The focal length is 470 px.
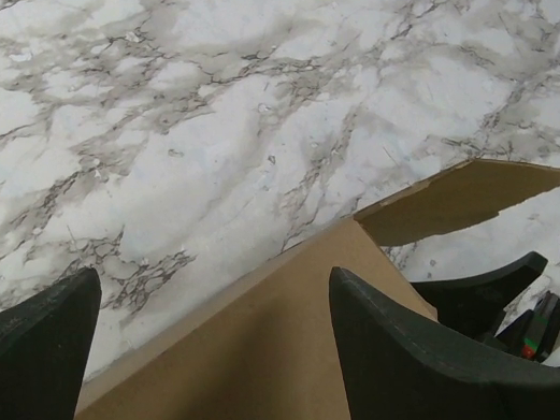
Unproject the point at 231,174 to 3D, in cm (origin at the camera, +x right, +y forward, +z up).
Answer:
(-4.0, 37.4, 2.8)

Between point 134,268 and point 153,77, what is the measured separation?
15.4 cm

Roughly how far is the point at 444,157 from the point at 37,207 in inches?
13.85

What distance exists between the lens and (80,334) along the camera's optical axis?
125 millimetres

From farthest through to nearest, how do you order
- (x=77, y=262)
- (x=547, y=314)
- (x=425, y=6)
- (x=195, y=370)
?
(x=425, y=6) > (x=77, y=262) > (x=547, y=314) > (x=195, y=370)

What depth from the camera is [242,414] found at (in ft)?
0.513

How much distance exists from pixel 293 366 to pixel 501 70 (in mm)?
438

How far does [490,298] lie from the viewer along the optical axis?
305 mm

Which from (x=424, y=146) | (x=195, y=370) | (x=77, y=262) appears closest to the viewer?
(x=195, y=370)

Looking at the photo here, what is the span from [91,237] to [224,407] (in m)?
0.214

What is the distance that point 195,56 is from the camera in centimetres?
38.5

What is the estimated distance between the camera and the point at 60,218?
0.324 m

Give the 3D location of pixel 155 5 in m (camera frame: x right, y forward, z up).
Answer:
(-0.105, 0.383, 0.171)

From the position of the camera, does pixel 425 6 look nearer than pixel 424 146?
No

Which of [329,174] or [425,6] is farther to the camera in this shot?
[425,6]

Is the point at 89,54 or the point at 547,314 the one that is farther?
the point at 89,54

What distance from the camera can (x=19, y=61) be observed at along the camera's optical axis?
0.337m

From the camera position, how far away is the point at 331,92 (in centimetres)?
42.0

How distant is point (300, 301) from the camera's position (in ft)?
0.568

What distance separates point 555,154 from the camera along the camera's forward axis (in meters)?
0.490

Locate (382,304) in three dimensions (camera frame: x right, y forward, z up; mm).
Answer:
(24, 112, -22)

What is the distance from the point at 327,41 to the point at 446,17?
13.9cm

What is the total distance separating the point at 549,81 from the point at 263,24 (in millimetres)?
309
